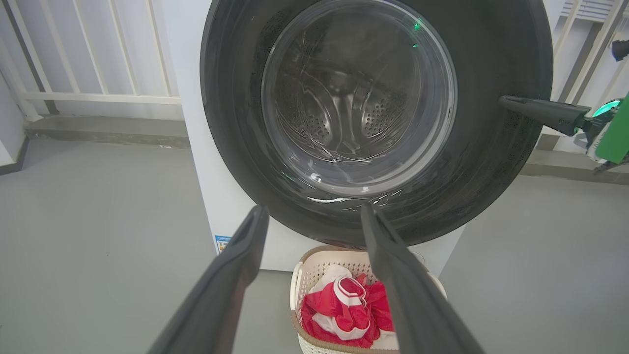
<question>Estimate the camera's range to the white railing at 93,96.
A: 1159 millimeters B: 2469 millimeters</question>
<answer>A</answer>
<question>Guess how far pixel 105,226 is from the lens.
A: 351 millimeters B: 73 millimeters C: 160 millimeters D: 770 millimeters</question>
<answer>D</answer>
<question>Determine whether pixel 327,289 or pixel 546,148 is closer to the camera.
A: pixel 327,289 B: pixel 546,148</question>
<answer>A</answer>
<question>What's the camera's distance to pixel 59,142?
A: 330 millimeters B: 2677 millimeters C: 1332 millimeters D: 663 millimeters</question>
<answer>C</answer>
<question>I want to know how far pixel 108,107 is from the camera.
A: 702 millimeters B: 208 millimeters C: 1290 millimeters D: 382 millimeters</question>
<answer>C</answer>
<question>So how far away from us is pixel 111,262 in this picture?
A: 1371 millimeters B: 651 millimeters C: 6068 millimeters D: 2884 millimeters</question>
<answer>B</answer>
